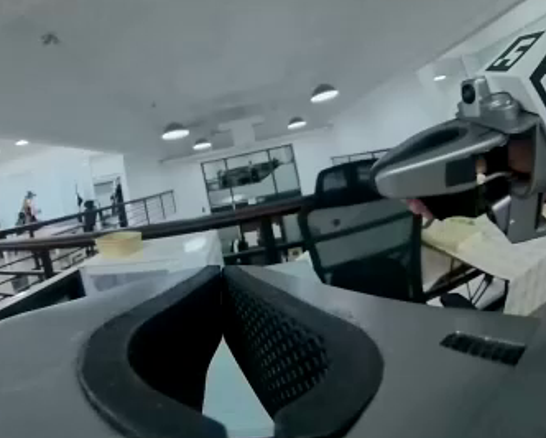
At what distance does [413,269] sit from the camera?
42.60 inches

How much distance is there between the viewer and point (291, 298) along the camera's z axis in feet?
0.29

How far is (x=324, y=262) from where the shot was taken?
119.2cm

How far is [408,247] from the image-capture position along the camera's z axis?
1091 millimetres

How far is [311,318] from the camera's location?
7.8 cm

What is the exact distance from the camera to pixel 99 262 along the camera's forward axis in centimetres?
70.2

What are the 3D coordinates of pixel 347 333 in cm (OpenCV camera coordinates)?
(2.1, 3.2, 7.1)

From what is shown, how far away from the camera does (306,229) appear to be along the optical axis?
122.9 cm

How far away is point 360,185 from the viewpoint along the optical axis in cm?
112.3

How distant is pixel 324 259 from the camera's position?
3.916ft
